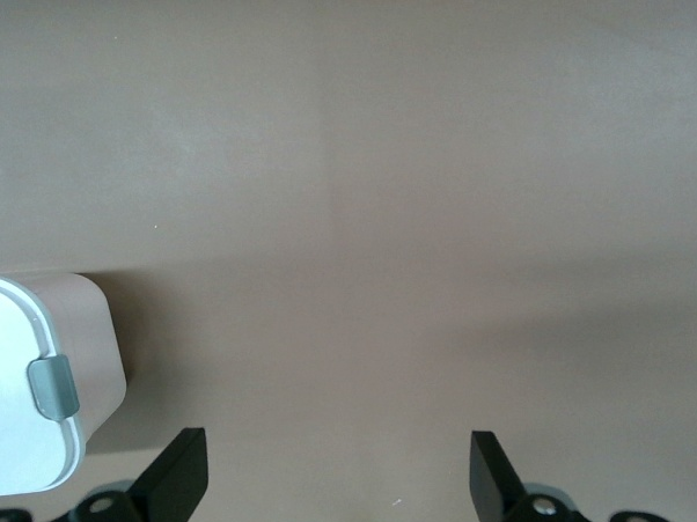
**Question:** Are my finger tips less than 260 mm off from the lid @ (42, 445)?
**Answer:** No

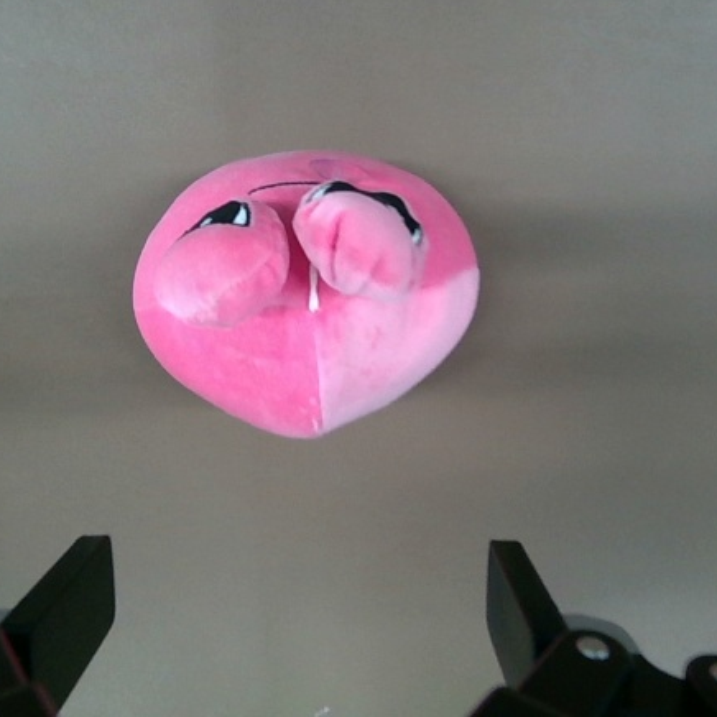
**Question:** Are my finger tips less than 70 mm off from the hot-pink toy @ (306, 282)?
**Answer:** No

